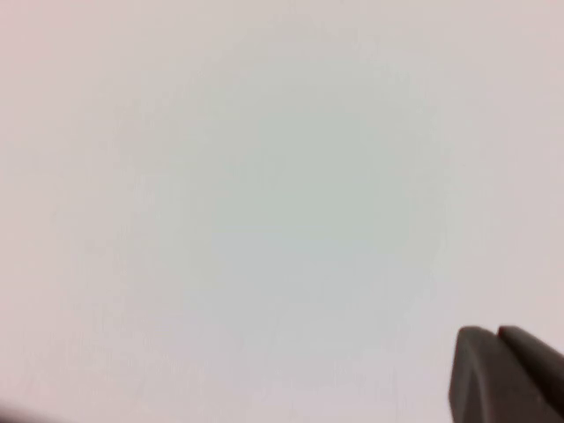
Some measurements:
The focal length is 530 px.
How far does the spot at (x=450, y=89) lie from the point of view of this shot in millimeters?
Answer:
about 499 mm
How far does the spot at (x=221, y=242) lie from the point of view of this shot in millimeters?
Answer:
about 551 mm
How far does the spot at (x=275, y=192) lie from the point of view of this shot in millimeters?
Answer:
about 535 mm
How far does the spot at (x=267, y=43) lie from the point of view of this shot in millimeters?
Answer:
about 517 mm
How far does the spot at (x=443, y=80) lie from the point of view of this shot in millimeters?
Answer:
about 499 mm
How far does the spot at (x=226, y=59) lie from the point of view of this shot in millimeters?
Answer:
about 526 mm
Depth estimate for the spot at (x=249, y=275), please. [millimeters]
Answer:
about 550 mm
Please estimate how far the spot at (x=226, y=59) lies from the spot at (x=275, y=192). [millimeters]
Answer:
about 139 mm
